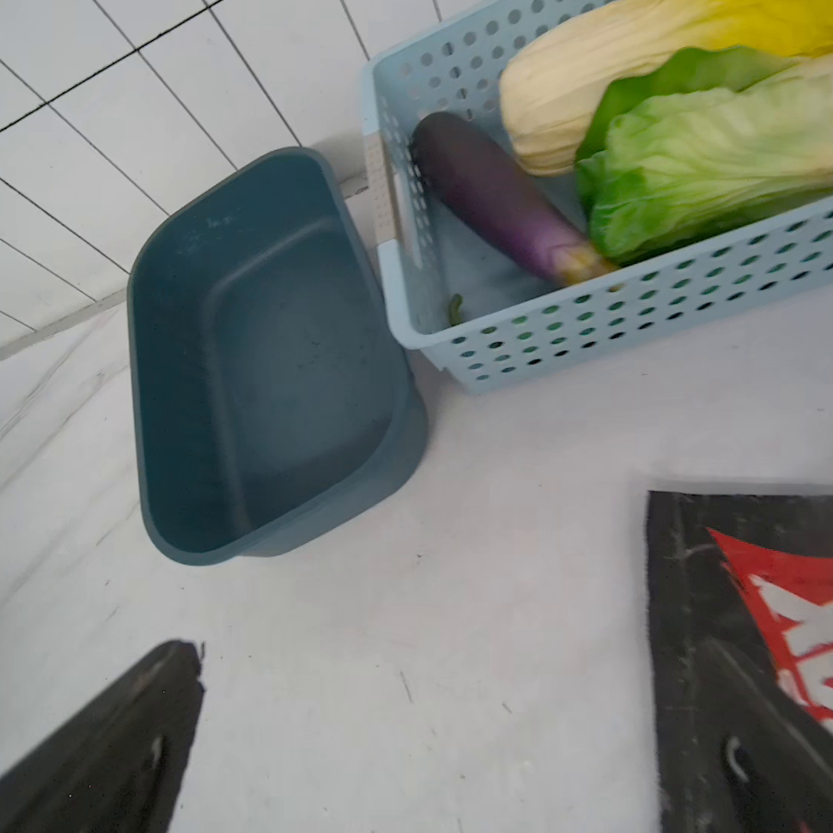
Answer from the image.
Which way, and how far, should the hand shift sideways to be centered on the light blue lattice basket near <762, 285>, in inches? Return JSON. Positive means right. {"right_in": 6.0}
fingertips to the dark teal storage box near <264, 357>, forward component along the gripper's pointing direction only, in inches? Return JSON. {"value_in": 11.1}
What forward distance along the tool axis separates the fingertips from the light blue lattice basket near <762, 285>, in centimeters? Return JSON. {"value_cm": 17.9}
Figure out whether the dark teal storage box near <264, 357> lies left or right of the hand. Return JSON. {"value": "left"}
